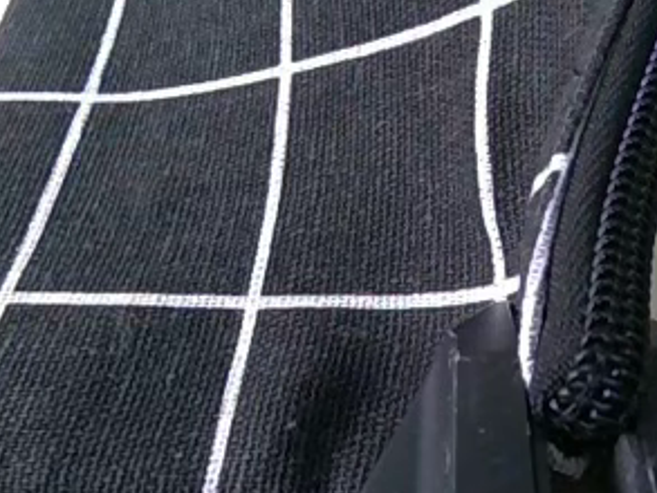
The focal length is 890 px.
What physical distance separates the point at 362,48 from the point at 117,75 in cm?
4.9

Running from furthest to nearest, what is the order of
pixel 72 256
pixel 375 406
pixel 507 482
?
pixel 72 256
pixel 375 406
pixel 507 482

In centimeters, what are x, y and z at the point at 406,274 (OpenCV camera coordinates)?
(1.1, 0.4, 12.1)

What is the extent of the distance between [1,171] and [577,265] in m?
0.12

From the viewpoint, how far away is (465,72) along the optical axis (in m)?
0.13

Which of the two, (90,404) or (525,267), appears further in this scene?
(90,404)

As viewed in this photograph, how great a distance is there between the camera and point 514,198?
0.372 ft

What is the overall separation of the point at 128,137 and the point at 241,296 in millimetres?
43

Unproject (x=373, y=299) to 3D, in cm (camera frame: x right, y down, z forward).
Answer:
(0.6, 0.7, 12.3)

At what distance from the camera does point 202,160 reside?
15.2 cm

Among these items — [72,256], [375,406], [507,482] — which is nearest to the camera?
[507,482]

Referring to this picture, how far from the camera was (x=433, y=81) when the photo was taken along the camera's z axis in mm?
134

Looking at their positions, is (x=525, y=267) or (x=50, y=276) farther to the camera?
(x=50, y=276)

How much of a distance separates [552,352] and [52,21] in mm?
143

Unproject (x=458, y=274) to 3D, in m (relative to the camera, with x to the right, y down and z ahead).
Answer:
(0.017, 0.004, 0.116)

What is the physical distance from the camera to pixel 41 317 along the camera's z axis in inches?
5.59

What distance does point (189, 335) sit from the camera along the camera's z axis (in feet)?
0.44

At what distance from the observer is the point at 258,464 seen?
118 mm

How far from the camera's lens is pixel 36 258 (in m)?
0.15

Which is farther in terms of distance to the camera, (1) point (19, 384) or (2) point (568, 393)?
(1) point (19, 384)

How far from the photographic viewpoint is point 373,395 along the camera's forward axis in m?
0.12

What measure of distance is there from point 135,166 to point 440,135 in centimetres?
5.5

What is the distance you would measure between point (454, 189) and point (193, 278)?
0.139 feet
